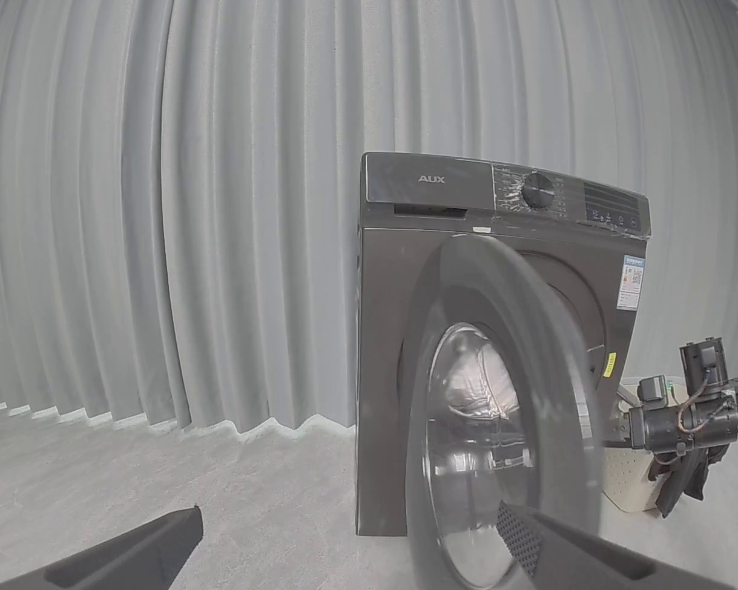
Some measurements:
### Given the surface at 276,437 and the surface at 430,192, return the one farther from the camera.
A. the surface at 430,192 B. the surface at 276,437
B

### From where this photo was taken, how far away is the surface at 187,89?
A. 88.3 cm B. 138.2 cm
A

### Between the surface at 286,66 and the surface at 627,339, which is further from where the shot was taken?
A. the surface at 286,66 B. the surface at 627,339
A

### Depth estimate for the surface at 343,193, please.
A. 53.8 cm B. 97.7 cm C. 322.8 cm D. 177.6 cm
B

